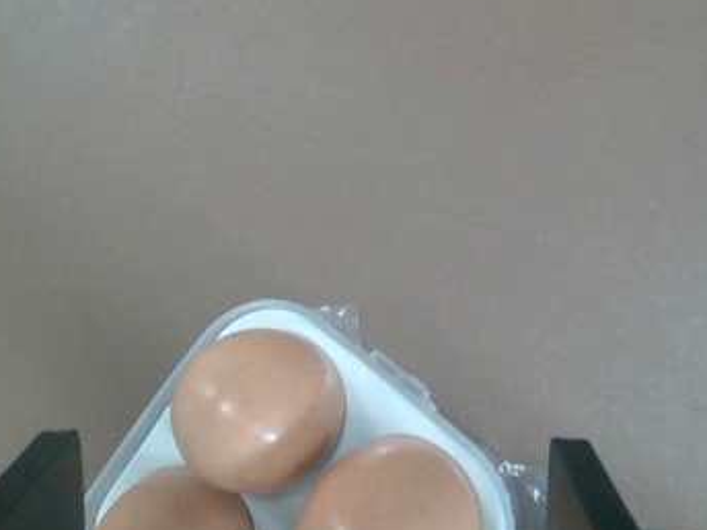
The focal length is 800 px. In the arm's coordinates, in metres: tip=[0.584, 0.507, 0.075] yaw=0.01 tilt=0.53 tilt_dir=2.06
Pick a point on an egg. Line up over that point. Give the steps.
Egg: pixel (391, 524)
Going straight down, the gripper lands at: (365, 455)
Gap right in the picture: about 0.008 m
Gap up in the picture: about -0.015 m
Picture right, in the arm's axes = (cos(yaw), sin(yaw)) = (cos(0.01), sin(0.01)) = (1.000, 0.010)
Picture up, in the arm's axes = (-sin(yaw), cos(yaw)) = (-0.010, 1.000)
Move = gap right * picture right + gap up * picture up = 0.008 * (1.000, 0.010) + (-0.015) * (-0.010, 1.000) = (0.008, -0.015) m
New position = tip + move = (0.584, 0.507) + (0.008, -0.015) = (0.592, 0.492) m
Length of the move = sqrt(0.008^2 + (-0.015)^2) = 0.017 m
Lined up before moving (within 0.02 m)? 0.017 < 0.02, so yes
